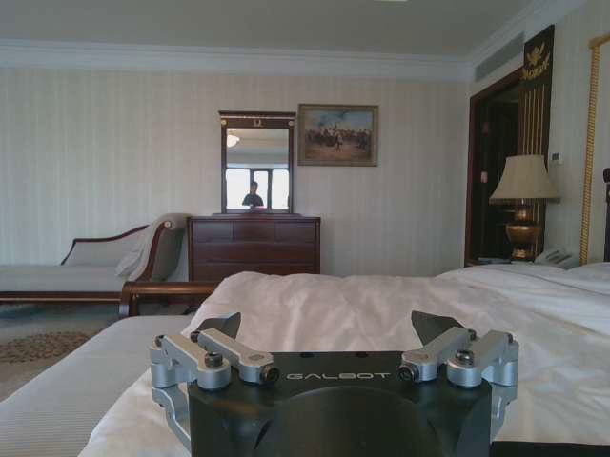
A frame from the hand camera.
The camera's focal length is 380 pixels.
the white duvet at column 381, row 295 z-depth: 1.38 m.
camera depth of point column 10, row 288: 2.93 m.
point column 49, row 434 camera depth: 0.83 m.
